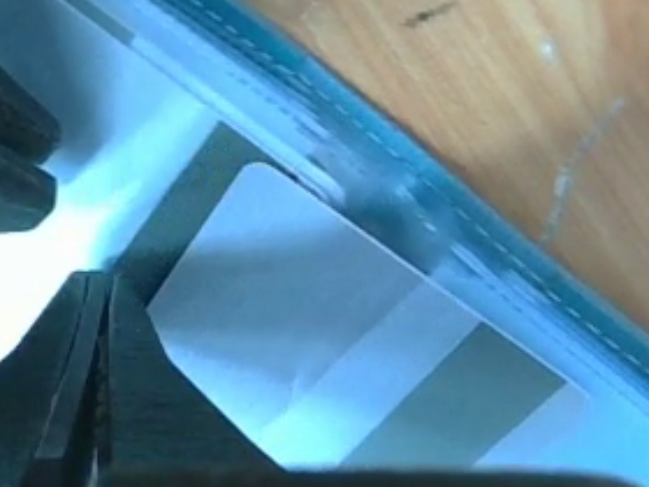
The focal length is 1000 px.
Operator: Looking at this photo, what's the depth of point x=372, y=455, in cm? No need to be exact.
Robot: Approximately 15 cm.
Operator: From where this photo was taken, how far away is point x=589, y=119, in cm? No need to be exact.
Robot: Approximately 13 cm.
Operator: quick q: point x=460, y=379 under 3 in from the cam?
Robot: No.
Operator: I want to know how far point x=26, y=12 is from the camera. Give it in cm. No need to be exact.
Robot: Approximately 13 cm.
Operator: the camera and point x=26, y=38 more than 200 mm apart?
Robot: No.
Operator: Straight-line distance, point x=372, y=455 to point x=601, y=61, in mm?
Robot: Approximately 64 mm.
